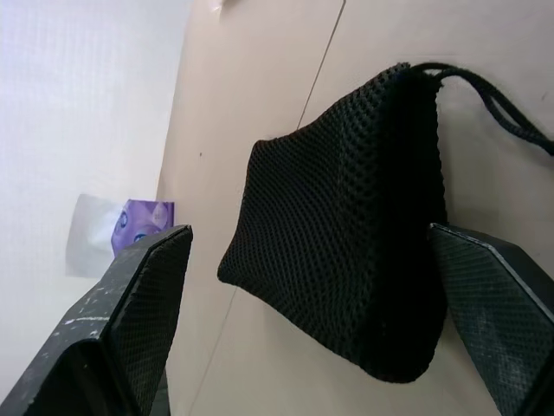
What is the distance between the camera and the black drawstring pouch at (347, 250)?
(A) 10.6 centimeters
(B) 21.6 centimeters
(A) 10.6 centimeters
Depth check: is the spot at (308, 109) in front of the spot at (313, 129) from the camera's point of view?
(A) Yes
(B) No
(B) No
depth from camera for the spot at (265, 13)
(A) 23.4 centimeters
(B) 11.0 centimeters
(A) 23.4 centimeters
